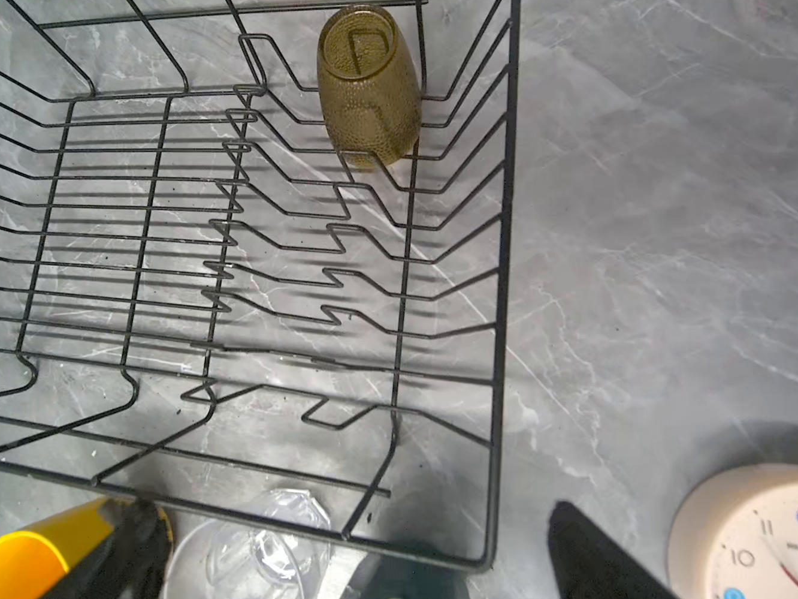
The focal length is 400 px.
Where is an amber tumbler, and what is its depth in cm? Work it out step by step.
Pixel: (366, 89)
Edges: (319, 96), (415, 75)
Apparent size = √((415 − 319)² + (96 − 75)²) = 98 px
Real size ≈ 6.2 cm
Distance from the camera = focal length × real size / apparent size = 400 × 6.2 / 98 = 25.3 cm
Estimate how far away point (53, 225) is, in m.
0.39
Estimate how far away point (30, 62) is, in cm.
43.8
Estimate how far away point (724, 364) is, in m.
0.27
